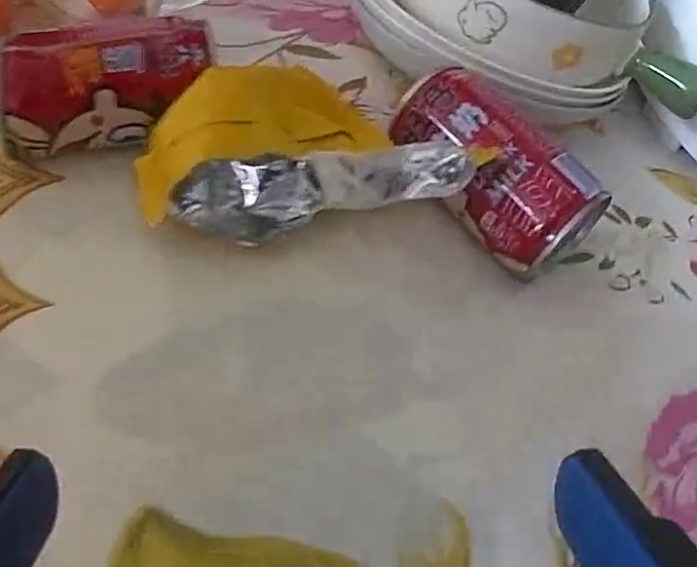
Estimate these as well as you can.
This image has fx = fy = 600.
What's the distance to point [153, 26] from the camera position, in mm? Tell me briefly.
Around 208 mm.
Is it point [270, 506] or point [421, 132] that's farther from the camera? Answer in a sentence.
That would be point [421, 132].
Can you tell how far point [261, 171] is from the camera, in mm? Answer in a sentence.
It's about 199 mm away.
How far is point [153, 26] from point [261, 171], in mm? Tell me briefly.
77 mm or so.
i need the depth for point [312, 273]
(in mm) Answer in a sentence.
The camera is 218 mm from point [312, 273].
